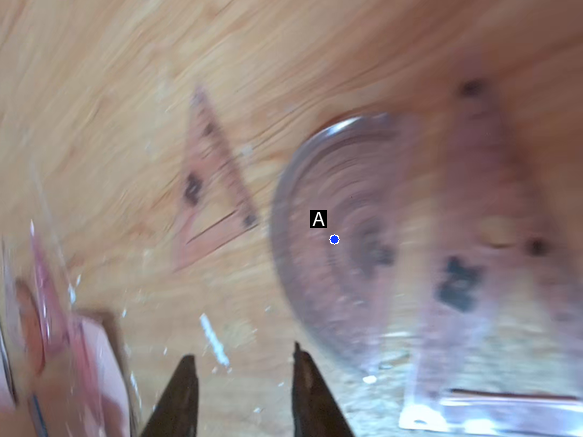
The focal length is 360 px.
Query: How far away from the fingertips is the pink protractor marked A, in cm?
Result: 7.2
